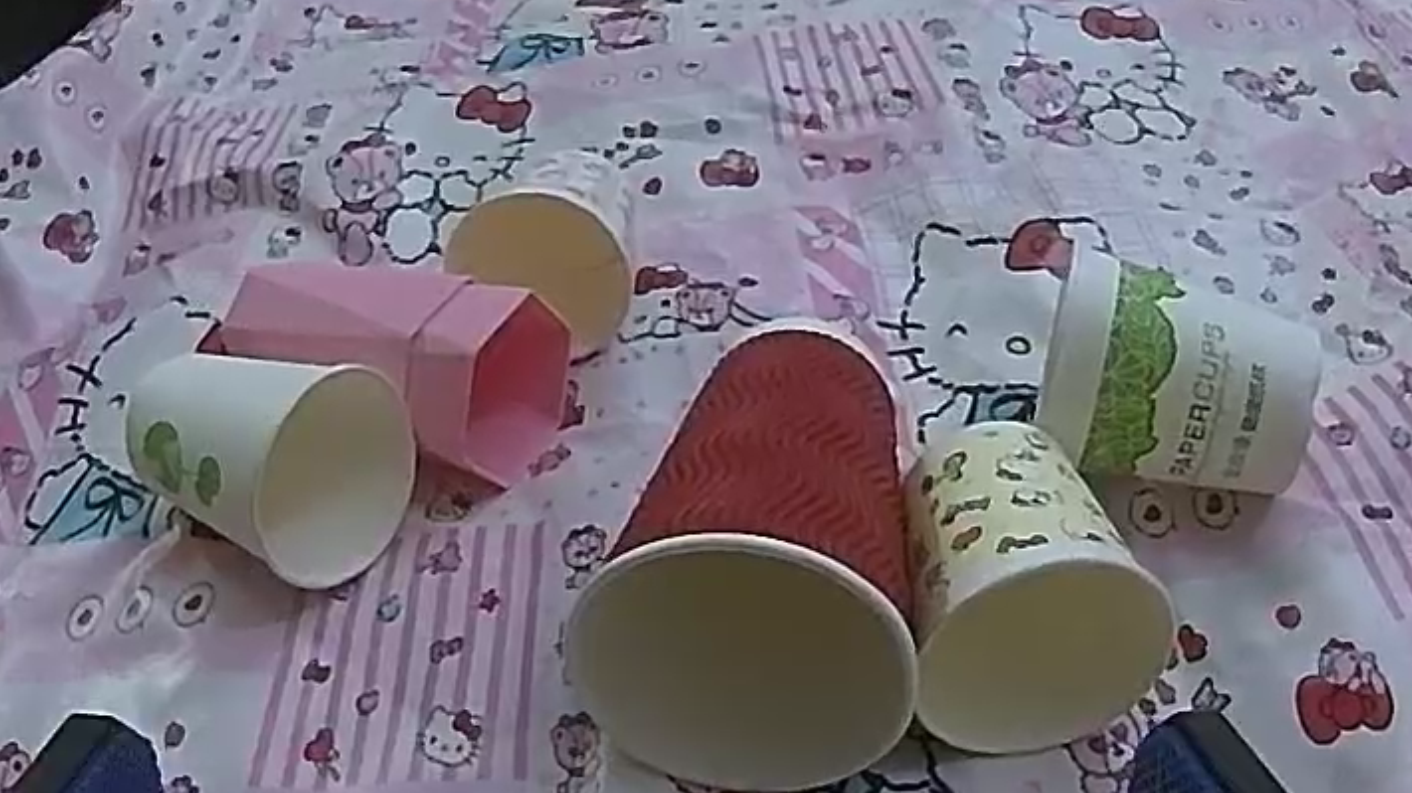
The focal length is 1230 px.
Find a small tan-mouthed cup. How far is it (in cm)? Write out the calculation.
Pixel: (545, 255)
Edges: (486, 197), (633, 288)
Size in pixels = sqrt((633 - 486)**2 + (288 - 197)**2) = 173 px
Actual size ~ 6.2 cm
Distance from the camera = focal length * actual size / size in pixels = 1230 * 6.2 / 173 = 44.1 cm
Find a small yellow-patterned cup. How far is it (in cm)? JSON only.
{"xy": [1033, 603], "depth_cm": 27.8}
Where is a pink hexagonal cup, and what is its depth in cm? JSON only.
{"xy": [426, 354], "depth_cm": 38.6}
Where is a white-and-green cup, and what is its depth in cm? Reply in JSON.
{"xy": [1182, 384], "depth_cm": 31.9}
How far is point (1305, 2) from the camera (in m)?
0.589
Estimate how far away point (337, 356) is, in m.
0.410
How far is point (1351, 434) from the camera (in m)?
0.345
